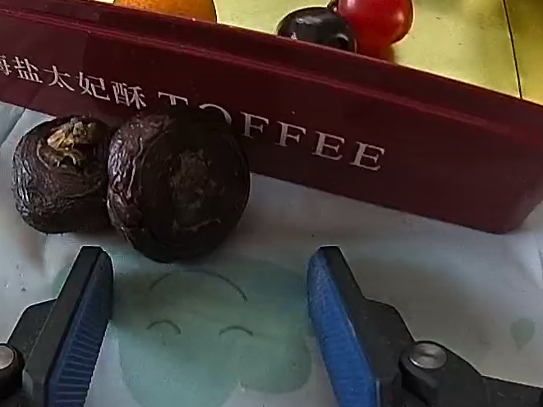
<question>With left and right reversed by mistake, which of the tomato at column 373, row 2 or the dark wrinkled fruit at column 177, row 194 would be picked as 'the one on the right'?</question>
<answer>The dark wrinkled fruit</answer>
<question>Which is nearer the right edge of the frame, the tomato at column 373, row 2 or the dark wrinkled fruit at column 177, row 194?</question>
<answer>The tomato</answer>
